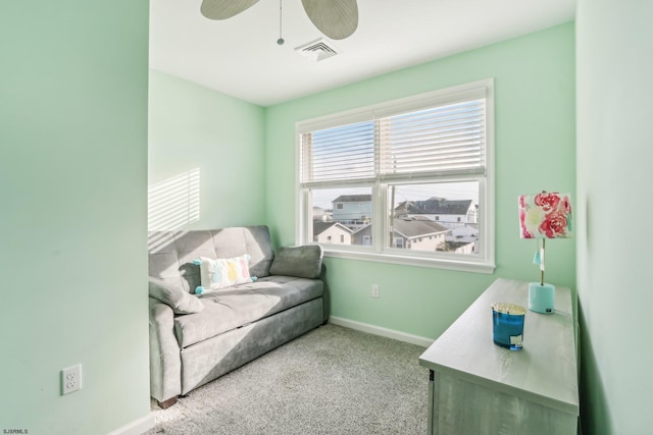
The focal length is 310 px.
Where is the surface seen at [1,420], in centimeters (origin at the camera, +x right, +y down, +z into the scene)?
(-138, 86, 131)

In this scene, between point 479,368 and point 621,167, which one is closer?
point 621,167

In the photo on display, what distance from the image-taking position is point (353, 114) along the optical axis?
3.18 metres

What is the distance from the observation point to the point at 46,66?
55.5 inches

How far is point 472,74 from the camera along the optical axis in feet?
8.24

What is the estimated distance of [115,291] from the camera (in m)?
1.63

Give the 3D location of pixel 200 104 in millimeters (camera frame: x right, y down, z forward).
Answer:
(-1316, -1183, 3217)

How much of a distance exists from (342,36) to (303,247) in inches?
86.4

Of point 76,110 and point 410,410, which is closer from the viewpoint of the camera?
point 76,110

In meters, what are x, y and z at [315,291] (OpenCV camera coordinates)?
(-0.11, 0.75, 3.10)

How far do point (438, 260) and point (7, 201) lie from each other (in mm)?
2741

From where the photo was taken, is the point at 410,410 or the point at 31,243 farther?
the point at 410,410

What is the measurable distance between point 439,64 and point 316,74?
3.66 feet

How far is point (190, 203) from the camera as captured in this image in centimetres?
314

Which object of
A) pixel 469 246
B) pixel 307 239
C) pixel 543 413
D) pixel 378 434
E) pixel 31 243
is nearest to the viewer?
pixel 543 413

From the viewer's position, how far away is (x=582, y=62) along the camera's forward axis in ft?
5.32

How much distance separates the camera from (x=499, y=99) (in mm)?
2404

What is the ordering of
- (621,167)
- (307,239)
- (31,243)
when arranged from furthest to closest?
(307,239)
(31,243)
(621,167)

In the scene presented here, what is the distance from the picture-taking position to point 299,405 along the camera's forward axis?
1.91m

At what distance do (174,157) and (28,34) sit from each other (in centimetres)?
168

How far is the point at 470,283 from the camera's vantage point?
8.33ft

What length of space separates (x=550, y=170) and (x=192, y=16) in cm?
272

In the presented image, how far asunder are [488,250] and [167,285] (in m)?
2.39
